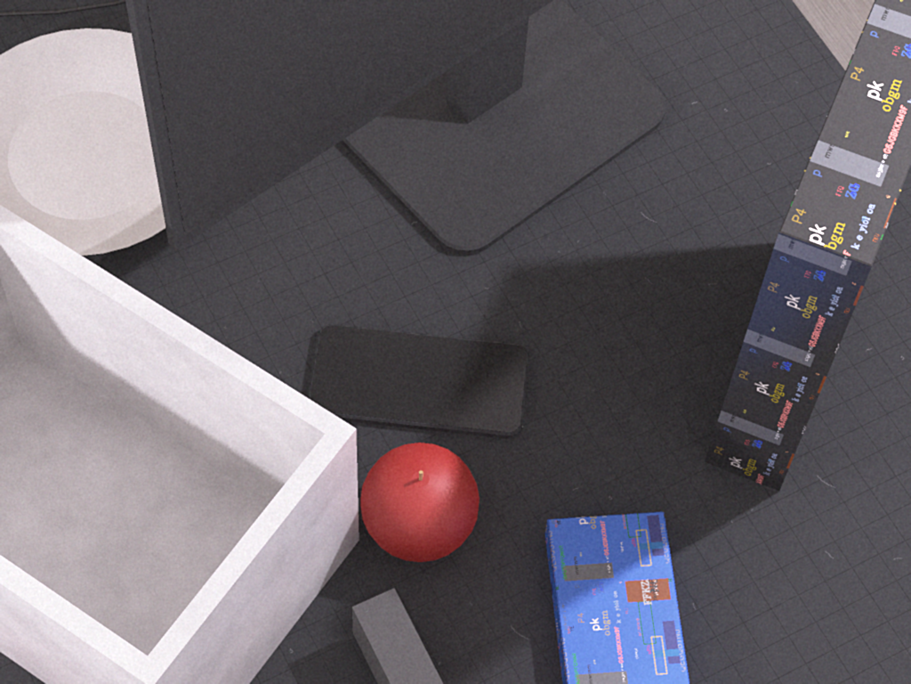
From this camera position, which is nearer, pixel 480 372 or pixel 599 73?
pixel 480 372

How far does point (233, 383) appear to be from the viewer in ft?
4.093

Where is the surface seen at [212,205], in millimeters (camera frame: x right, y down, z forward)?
(-162, -91, 1334)

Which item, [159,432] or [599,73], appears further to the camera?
[599,73]

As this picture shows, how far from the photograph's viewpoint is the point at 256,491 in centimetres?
137.6

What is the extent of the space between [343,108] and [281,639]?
1.177ft

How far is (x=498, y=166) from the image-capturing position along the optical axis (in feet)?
4.960

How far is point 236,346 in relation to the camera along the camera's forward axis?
56.72 inches

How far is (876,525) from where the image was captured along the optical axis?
1.388 m

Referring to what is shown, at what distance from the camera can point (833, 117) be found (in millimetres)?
1183

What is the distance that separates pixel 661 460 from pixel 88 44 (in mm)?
545

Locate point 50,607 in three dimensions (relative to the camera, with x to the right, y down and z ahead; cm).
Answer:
(-23.4, 15.4, 116.0)

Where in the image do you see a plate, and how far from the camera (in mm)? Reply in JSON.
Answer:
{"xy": [78, 141], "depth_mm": 1518}

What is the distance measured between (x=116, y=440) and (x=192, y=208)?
186mm

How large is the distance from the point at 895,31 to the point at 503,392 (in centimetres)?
38.2

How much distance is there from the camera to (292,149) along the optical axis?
135.3cm

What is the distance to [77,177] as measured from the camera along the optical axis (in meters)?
1.502
